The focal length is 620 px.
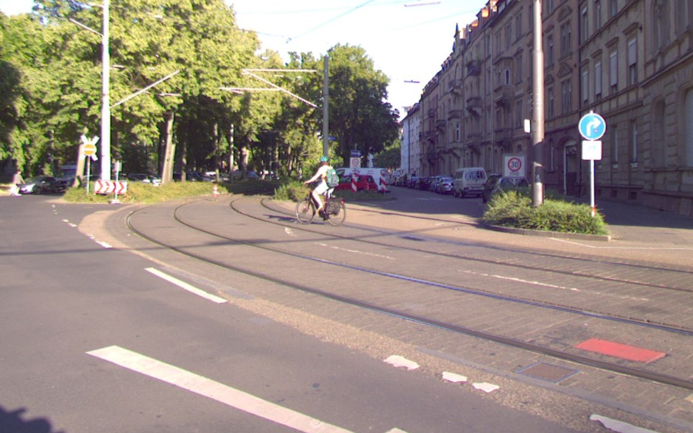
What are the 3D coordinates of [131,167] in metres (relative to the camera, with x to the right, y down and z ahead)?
(-25.51, -5.89, 77.87)

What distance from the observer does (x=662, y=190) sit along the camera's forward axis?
2185 cm

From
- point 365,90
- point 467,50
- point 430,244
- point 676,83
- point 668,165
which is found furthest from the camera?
point 467,50

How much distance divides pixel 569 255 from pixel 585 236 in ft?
9.53

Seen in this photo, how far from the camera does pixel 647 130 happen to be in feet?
77.1

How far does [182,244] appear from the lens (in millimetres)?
13016

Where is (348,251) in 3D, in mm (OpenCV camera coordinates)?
(72, 606, 11391)

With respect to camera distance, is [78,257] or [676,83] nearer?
[78,257]

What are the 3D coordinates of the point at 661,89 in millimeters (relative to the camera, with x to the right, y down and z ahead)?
(11586, -4501, 21193)

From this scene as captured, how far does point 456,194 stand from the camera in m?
43.2

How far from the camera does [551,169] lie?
4141cm

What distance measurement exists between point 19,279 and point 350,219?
11734 millimetres

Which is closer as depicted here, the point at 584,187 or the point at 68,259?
the point at 68,259

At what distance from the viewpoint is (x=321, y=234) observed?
15.3m

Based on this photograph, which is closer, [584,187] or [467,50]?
[584,187]

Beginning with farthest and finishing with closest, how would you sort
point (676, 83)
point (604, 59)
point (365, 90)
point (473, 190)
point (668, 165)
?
point (365, 90) → point (473, 190) → point (604, 59) → point (668, 165) → point (676, 83)

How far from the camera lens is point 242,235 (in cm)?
1480

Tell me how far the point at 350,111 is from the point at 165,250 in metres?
39.3

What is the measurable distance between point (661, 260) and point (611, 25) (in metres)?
22.3

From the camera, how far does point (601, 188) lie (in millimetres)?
31040

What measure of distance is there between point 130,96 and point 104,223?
723 inches

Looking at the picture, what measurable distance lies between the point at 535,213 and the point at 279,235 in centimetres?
615

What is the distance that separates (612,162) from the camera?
29.1 metres
